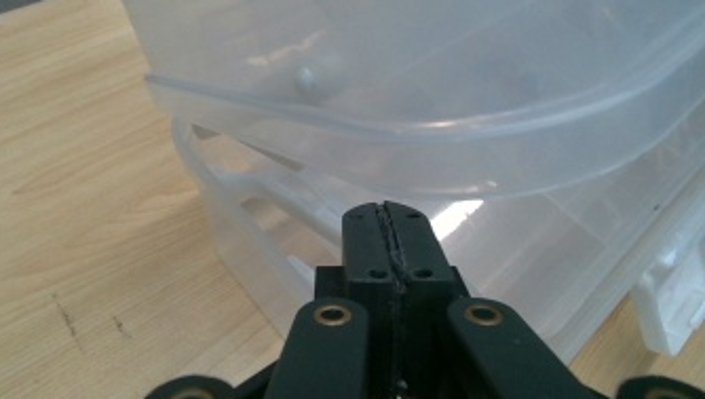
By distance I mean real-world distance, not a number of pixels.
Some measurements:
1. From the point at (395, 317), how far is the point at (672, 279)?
8.2 inches
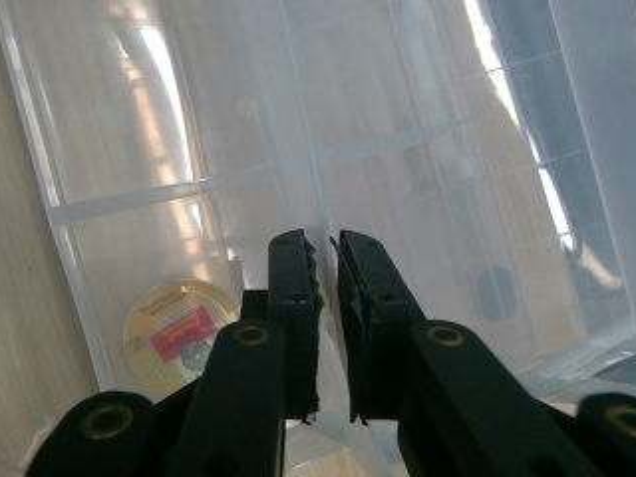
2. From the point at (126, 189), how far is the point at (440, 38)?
10.5 inches
